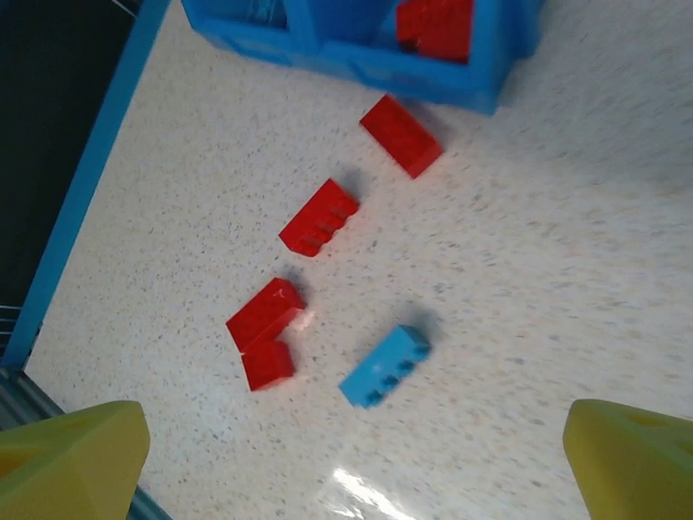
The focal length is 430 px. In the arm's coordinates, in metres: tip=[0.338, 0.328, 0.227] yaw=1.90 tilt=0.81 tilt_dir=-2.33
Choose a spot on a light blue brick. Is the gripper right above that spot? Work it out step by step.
Light blue brick: at (393, 360)
Spot straight below the gripper: (495, 385)
Error right in the picture ≈ -0.060 m
Error up in the picture ≈ 0.016 m
Picture right, in the arm's axes = (cos(yaw), sin(yaw)) = (cos(1.90), sin(1.90)) = (-0.323, 0.946)
Picture up, in the arm's axes = (-sin(yaw), cos(yaw)) = (-0.946, -0.323)
Move = error right · picture right + error up · picture up = -0.060 · (-0.323, 0.946) + 0.016 · (-0.946, -0.323) = (0.004, -0.062) m
Goal = tip + move = (0.338, 0.328) + (0.004, -0.062) = (0.342, 0.266) m
Length of the move = √(0.004² + (-0.062)²) = 0.062 m
Lined up (within 0.02 m)? 0.062 ≥ 0.02, so no
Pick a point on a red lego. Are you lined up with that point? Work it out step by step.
Red lego: at (393, 127)
Spot straight below the gripper: (495, 385)
Error right in the picture ≈ -0.055 m
Error up in the picture ≈ 0.191 m
Picture right, in the arm's axes = (cos(yaw), sin(yaw)) = (cos(1.90), sin(1.90)) = (-0.323, 0.946)
Picture up, in the arm's axes = (-sin(yaw), cos(yaw)) = (-0.946, -0.323)
Move = error right · picture right + error up · picture up = -0.055 · (-0.323, 0.946) + 0.191 · (-0.946, -0.323) = (-0.163, -0.114) m
Goal = tip + move = (0.338, 0.328) + (-0.163, -0.114) = (0.175, 0.214) m
Length of the move = √((-0.163)² + (-0.114)²) = 0.199 m
Lined up (within 0.02 m)? 0.199 ≥ 0.02, so no
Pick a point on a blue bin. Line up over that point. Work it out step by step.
Blue bin: at (342, 38)
Spot straight below the gripper: (495, 385)
Error right in the picture ≈ -0.088 m
Error up in the picture ≈ 0.271 m
Picture right, in the arm's axes = (cos(yaw), sin(yaw)) = (cos(1.90), sin(1.90)) = (-0.323, 0.946)
Picture up, in the arm's axes = (-sin(yaw), cos(yaw)) = (-0.946, -0.323)
Move = error right · picture right + error up · picture up = -0.088 · (-0.323, 0.946) + 0.271 · (-0.946, -0.323) = (-0.228, -0.171) m
Goal = tip + move = (0.338, 0.328) + (-0.228, -0.171) = (0.110, 0.157) m
Length of the move = √((-0.228)² + (-0.171)²) = 0.285 m
Already lined up (within 0.02 m)? 0.285 ≥ 0.02, so no
